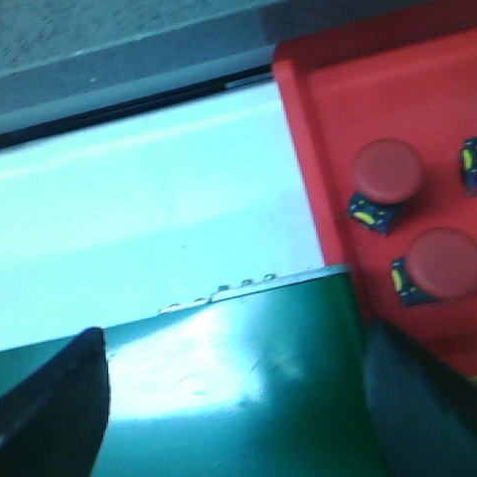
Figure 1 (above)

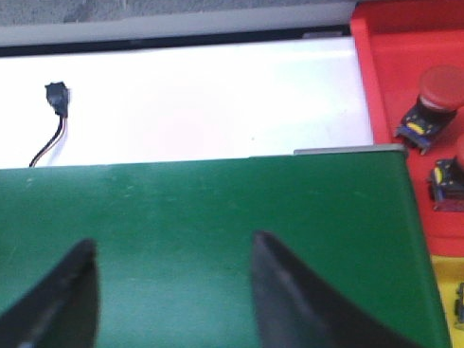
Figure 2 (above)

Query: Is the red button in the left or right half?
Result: Right
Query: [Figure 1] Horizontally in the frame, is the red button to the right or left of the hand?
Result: Right
